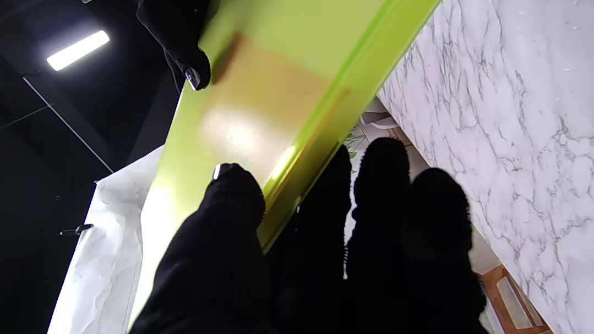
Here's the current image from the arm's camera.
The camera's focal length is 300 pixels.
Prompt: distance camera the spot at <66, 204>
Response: approximately 292.1 centimetres

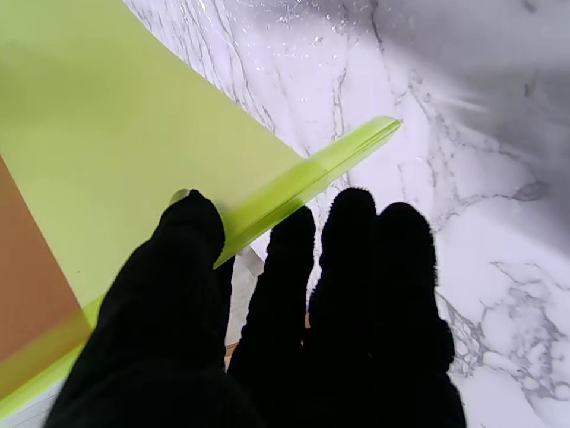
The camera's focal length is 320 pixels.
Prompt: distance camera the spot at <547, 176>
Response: approximately 14.4 centimetres

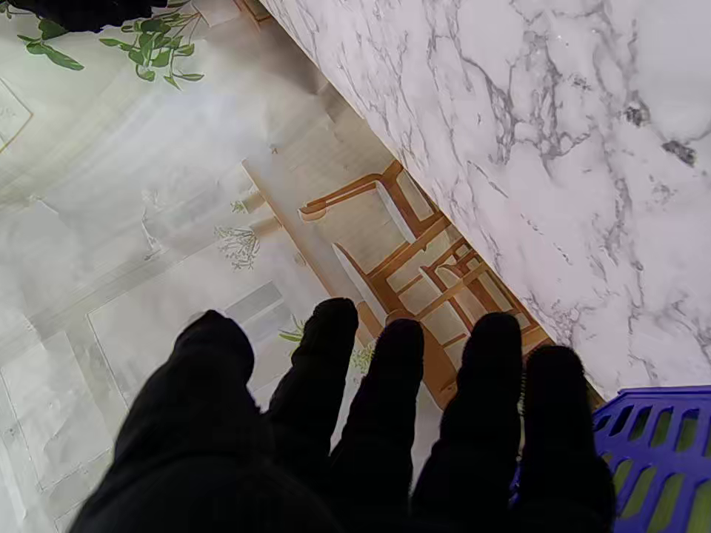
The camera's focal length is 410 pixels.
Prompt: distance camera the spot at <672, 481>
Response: approximately 17.5 centimetres

